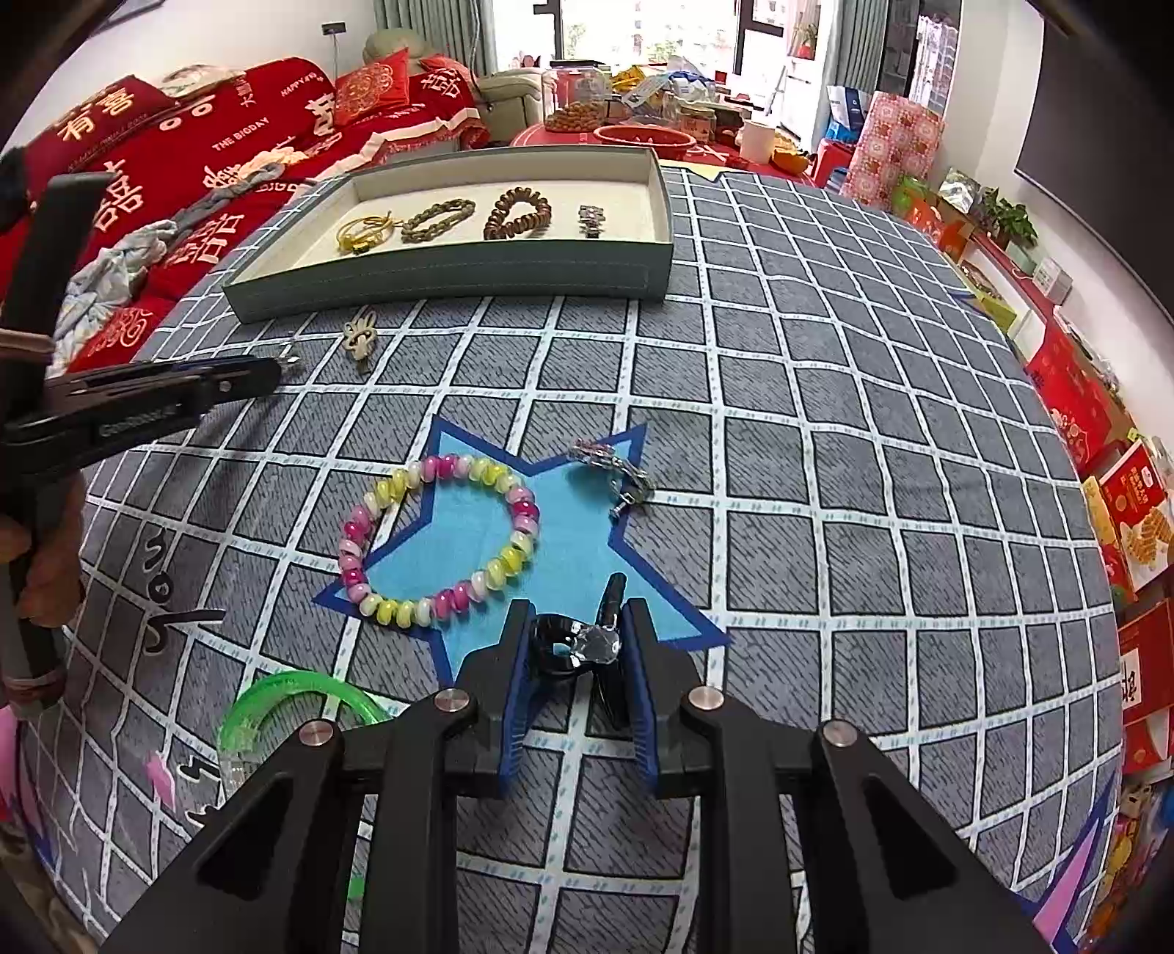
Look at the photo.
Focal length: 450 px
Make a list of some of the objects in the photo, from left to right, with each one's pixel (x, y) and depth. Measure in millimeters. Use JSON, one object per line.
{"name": "green bangle", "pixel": [238, 734], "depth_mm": 104}
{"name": "gold bracelet", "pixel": [357, 236], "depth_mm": 285}
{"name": "silver hair clip", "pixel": [359, 333], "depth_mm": 212}
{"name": "brown beaded bracelet", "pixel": [495, 227], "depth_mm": 250}
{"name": "colorful beaded bracelet", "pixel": [524, 513], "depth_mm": 152}
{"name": "silver hair clip", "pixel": [591, 218], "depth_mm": 264}
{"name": "shallow jewelry box", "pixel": [609, 233], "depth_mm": 265}
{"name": "silver hair clip", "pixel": [632, 486], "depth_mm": 159}
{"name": "red plastic basin", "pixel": [666, 143], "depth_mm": 651}

